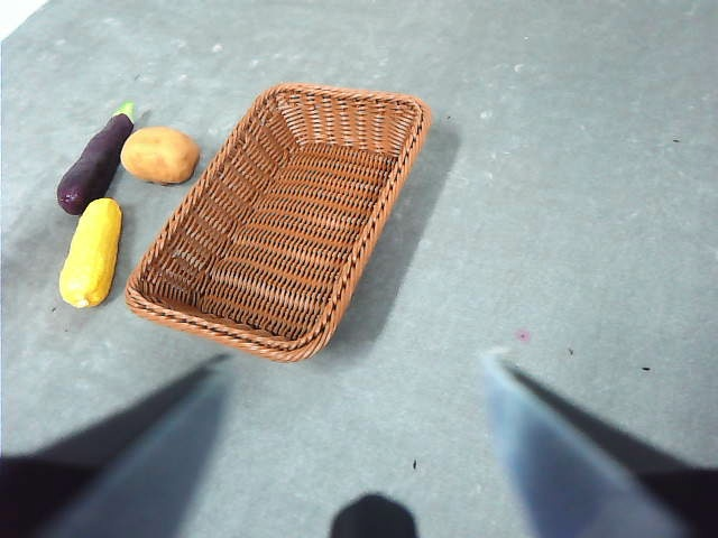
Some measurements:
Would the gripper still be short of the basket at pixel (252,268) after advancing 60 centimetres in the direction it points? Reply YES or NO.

NO

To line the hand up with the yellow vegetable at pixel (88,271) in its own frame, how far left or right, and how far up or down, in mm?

left: 265, then down: 106

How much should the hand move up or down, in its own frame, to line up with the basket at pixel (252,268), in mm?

down: 103

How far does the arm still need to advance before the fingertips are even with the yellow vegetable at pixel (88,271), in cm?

33.4

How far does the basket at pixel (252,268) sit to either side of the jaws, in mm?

left: 109

